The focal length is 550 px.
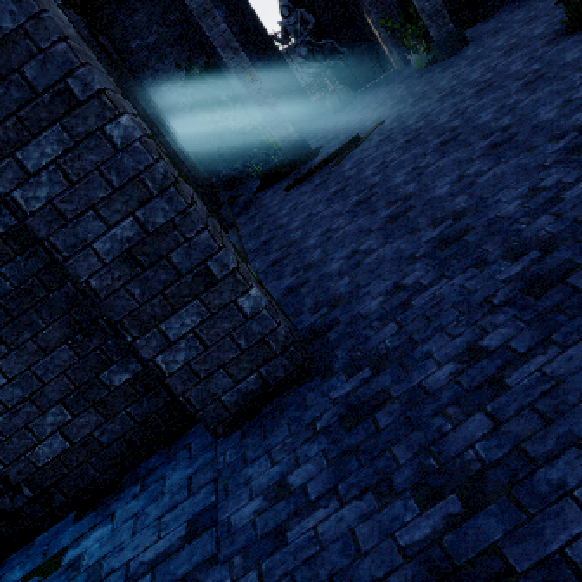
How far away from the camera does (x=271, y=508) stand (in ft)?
11.3

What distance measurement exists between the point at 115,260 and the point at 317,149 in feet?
37.0

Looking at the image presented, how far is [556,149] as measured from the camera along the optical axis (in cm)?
529

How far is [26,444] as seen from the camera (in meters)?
4.90

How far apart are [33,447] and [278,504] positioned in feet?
8.57

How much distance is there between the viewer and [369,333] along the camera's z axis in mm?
4521

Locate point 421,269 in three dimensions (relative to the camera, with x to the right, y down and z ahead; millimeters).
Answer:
(1177, -203, 4921)

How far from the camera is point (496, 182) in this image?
18.1 feet

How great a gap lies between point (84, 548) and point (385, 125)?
994 centimetres

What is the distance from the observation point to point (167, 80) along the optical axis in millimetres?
18026

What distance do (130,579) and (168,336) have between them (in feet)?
5.44

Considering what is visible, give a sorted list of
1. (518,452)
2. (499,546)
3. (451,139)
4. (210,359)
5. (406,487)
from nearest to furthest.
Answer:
(499,546) → (518,452) → (406,487) → (210,359) → (451,139)

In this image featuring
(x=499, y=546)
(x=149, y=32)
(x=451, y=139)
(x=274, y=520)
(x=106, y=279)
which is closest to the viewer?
(x=499, y=546)

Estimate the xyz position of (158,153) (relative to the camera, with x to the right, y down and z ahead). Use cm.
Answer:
(-100, -106, 423)

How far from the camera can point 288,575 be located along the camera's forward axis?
114 inches

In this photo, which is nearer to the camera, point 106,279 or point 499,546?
point 499,546

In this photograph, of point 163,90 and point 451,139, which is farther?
point 163,90

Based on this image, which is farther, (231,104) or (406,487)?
(231,104)

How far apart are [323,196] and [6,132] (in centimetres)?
651

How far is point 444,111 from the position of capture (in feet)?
31.4

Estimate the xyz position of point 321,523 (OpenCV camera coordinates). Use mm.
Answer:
(171, 1268, 3065)

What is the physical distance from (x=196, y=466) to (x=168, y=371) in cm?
80

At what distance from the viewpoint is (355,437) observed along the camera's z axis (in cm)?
351
